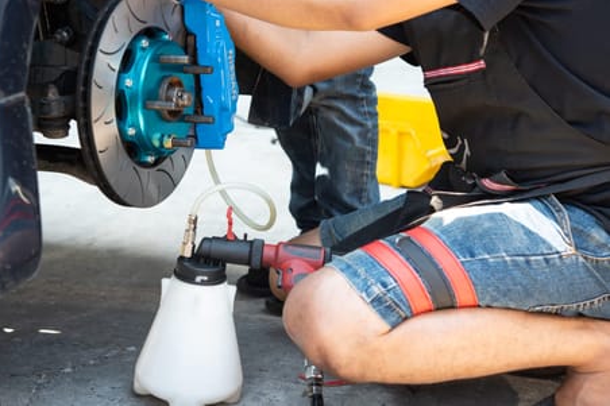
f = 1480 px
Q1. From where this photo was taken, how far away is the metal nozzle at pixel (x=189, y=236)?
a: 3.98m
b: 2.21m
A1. b

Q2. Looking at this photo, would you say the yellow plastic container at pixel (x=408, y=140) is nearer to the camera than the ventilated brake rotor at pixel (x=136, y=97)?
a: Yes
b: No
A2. b

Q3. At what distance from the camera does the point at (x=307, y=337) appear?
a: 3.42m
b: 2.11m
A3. b

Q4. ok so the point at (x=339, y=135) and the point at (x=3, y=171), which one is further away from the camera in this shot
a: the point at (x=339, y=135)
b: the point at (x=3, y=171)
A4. a

